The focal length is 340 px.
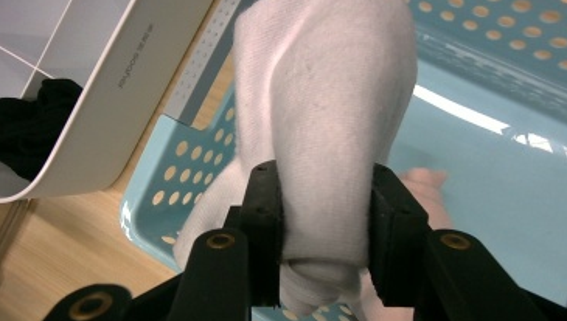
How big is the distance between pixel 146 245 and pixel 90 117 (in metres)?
0.087

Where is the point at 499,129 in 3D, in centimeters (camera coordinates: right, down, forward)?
(14.2, -2.0, 21.9)

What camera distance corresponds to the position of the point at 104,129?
217mm

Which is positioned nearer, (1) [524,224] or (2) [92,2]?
(1) [524,224]

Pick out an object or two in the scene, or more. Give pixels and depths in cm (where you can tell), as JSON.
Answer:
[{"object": "white divided tray", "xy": [128, 78], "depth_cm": 21.4}, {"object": "black sock", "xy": [17, 129], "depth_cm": 20.2}, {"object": "white sock", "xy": [326, 107]}, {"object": "blue perforated basket", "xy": [507, 82], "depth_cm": 21.9}]

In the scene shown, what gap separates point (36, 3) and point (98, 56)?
7.0 centimetres

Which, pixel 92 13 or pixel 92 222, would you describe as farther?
pixel 92 222

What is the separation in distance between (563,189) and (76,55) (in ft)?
1.106

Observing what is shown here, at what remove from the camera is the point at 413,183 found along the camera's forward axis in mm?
187

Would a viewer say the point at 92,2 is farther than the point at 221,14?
Yes

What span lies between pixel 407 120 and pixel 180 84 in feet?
0.489

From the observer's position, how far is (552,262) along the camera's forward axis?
20.7 centimetres

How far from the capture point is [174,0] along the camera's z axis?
8.76 inches

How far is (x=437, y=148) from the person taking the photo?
0.225 m

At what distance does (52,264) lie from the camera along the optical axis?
0.274 meters

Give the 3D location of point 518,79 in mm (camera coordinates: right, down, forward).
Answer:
(153, -53, 217)

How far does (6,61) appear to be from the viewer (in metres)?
0.262

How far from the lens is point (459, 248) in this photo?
0.065 metres
